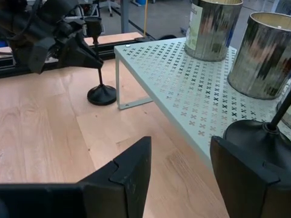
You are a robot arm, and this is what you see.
**Question:** If the gripper moves 79 centimeters in the direction it points, is it still short of the black candle stick holder located at (100, 91), or not? Return a boolean.
**Answer:** false

**Question:** Tell me whether the black candle stick holder located at (100, 91) is left or right of the end effector.
**Answer:** left

